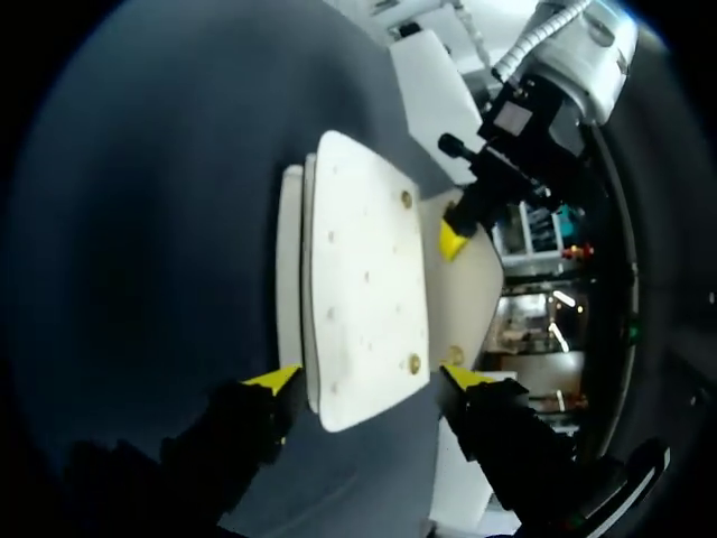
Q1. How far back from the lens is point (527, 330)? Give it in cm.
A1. 314.6 centimetres

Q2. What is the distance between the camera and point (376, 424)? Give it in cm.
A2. 25.0 centimetres

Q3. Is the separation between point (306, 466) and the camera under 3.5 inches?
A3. No

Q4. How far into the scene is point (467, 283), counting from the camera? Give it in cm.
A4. 20.9 centimetres

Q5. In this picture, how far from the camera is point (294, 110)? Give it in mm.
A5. 185 millimetres

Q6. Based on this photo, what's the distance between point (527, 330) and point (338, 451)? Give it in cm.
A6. 393.7 centimetres

